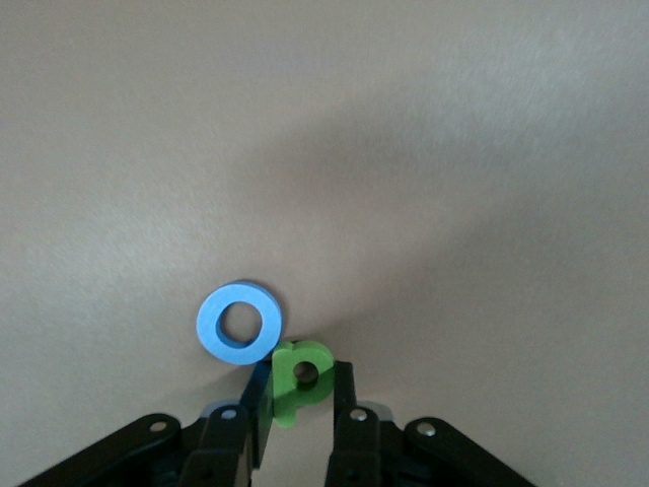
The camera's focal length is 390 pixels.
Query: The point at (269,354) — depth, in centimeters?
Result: I'd say 15.7 centimeters.
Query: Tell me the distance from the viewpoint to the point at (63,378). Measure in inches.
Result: Somewhere near 6.2 inches.
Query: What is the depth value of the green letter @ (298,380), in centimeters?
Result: 15.9 centimeters from the camera.
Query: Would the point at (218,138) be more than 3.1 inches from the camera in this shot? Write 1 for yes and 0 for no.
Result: 1
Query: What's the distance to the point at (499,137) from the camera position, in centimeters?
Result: Close to 15.7 centimeters.
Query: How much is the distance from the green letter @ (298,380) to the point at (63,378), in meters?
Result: I'd say 0.095 meters.
